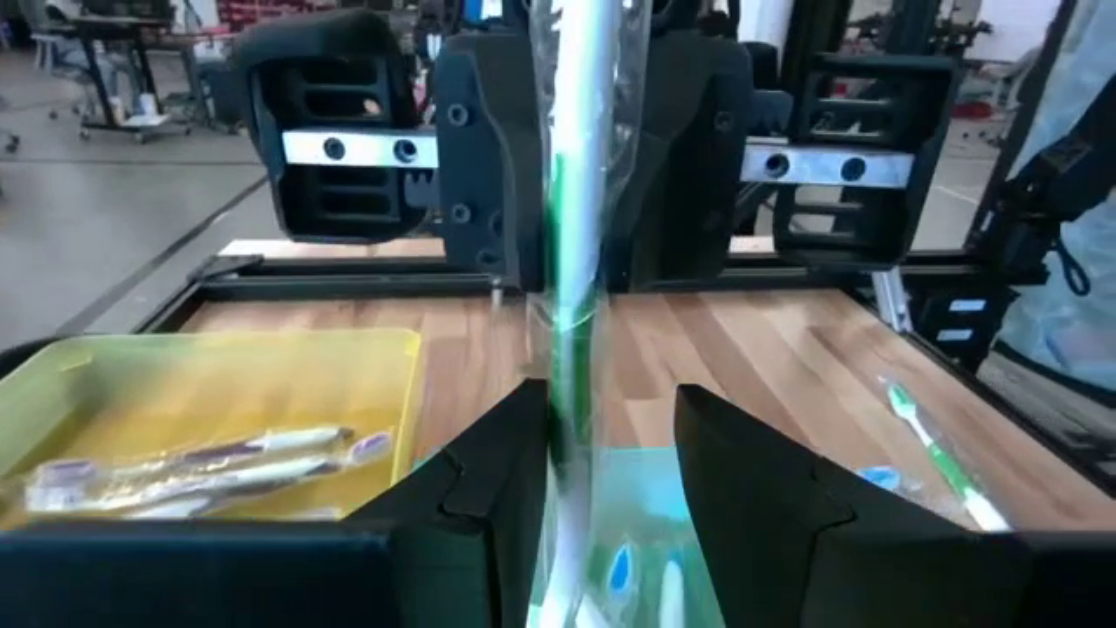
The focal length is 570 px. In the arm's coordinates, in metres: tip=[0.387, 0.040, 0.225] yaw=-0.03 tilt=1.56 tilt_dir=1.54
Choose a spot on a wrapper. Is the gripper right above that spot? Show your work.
Wrapper: pixel (562, 410)
Where the gripper would land: (613, 416)
Error right in the picture ≈ -0.010 m
Error up in the picture ≈ -0.007 m
Picture right, in the arm's axes = (cos(yaw), sin(yaw)) = (cos(-0.03), sin(-0.03)) = (1.000, -0.030)
Picture up, in the arm's axes = (-sin(yaw), cos(yaw)) = (0.030, 1.000)
Move = error right · picture right + error up · picture up = -0.010 · (1.000, -0.030) + (-0.007) · (0.030, 1.000) = (-0.010, -0.007) m
New position = tip + move = (0.387, 0.040) + (-0.010, -0.007) = (0.377, 0.033) m
Length of the move = √((-0.010)² + (-0.007)²) = 0.012 m
Lined up (within 0.02 m)? 0.012 < 0.02, so yes
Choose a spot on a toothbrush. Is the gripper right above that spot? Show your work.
Toothbrush: pixel (576, 208)
Where the gripper would land: (613, 416)
Error right in the picture ≈ -0.007 m
Error up in the picture ≈ -0.004 m
Picture right, in the arm's axes = (cos(yaw), sin(yaw)) = (cos(-0.03), sin(-0.03)) = (1.000, -0.030)
Picture up, in the arm's axes = (-sin(yaw), cos(yaw)) = (0.030, 1.000)
Move = error right · picture right + error up · picture up = -0.007 · (1.000, -0.030) + (-0.004) · (0.030, 1.000) = (-0.007, -0.004) m
New position = tip + move = (0.387, 0.040) + (-0.007, -0.004) = (0.380, 0.036) m
Length of the move = √((-0.007)² + (-0.004)²) = 0.008 m
Lined up (within 0.02 m)? 0.008 < 0.02, so yes
